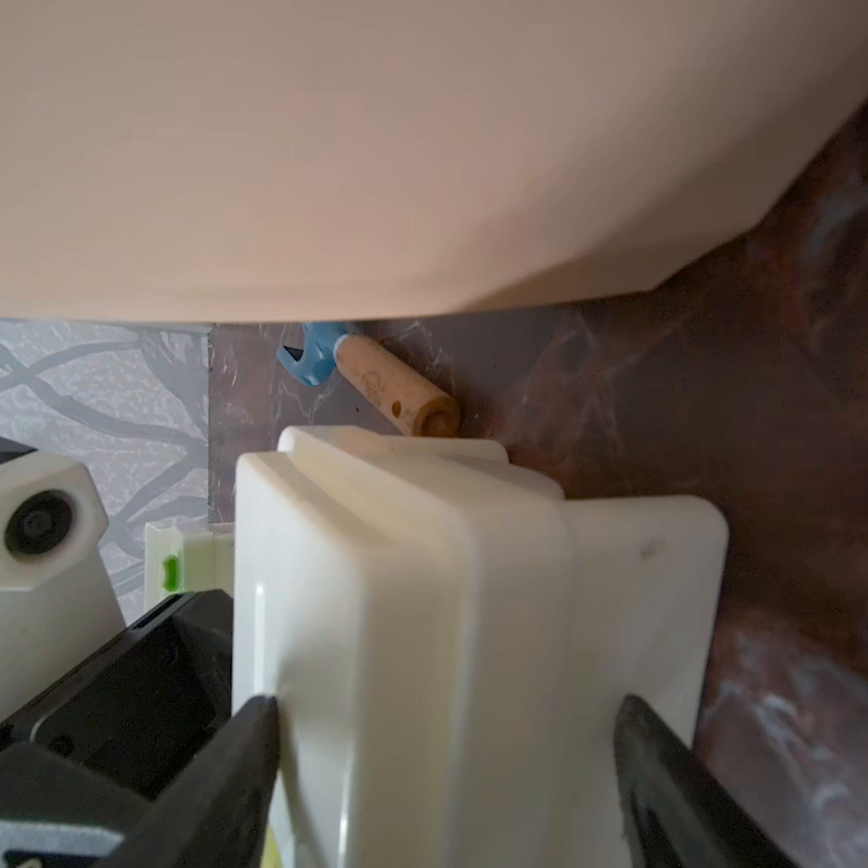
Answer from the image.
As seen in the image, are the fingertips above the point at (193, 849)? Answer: yes
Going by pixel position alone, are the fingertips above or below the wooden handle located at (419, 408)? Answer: below
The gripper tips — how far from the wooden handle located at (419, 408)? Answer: 110 mm
